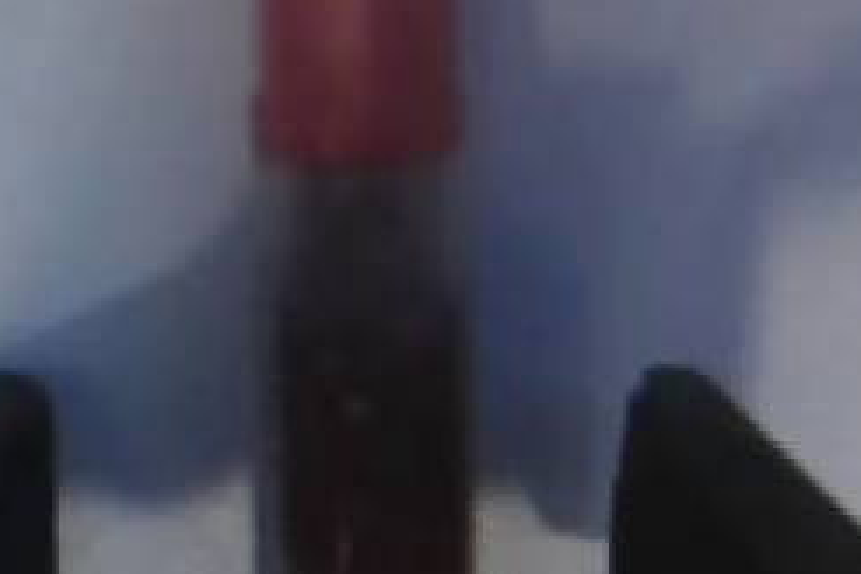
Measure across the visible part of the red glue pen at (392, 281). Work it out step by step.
Physical size ≈ 1.1 cm
Edge pixels: (278, 283), (457, 280)
Apparent size = √((457 − 278)² + (283 − 280)²) = 179 px
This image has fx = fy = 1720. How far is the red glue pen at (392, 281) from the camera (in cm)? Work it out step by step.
Distance from the camera = focal length × physical size / apparent size = 1720 × 1.1 / 179 = 10.6 cm
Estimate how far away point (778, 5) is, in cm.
11.6
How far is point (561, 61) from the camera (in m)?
0.115
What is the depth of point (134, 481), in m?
0.117
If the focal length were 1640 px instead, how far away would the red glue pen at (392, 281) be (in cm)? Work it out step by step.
Distance from the camera = focal length × physical size / apparent size = 1640 × 1.1 / 179 = 10.1 cm
